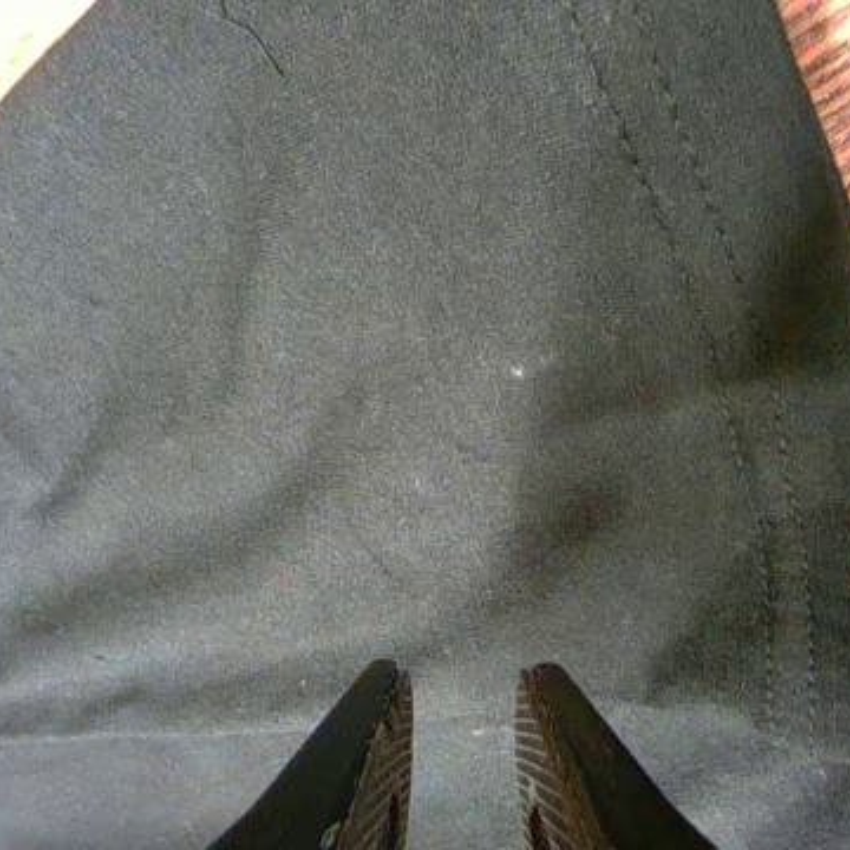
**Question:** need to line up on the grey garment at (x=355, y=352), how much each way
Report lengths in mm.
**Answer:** 19 mm to the left / 25 mm up.

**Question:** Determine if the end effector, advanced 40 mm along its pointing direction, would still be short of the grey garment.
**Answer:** Yes.

